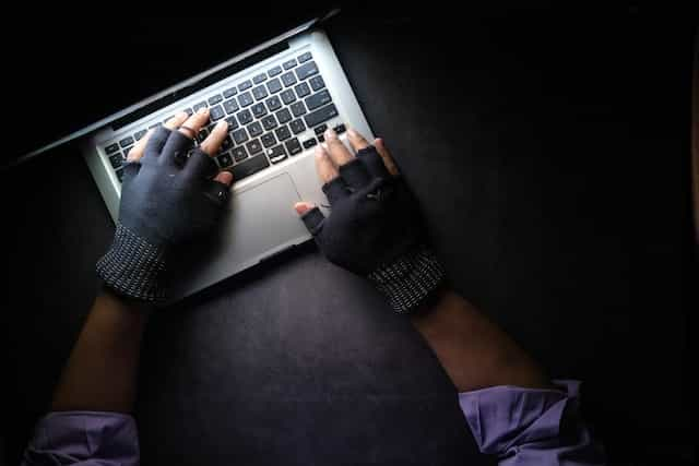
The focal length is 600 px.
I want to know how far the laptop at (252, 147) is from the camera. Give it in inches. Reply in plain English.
The z-distance from the camera to the laptop at (252, 147) is 27.6 inches.
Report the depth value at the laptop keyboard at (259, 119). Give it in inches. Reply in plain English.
Seen from the camera, the laptop keyboard at (259, 119) lies at a depth of 27.4 inches.
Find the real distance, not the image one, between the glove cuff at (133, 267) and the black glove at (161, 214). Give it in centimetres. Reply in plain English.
Measured point to point, the glove cuff at (133, 267) and the black glove at (161, 214) are 7.2 centimetres apart.
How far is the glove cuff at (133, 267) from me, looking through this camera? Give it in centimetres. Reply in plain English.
The glove cuff at (133, 267) lies at roughly 70.2 centimetres from the camera.
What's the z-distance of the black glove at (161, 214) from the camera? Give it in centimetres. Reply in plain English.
The black glove at (161, 214) has a depth from the camera of 69.4 centimetres.
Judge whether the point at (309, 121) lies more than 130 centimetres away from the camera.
Nope.
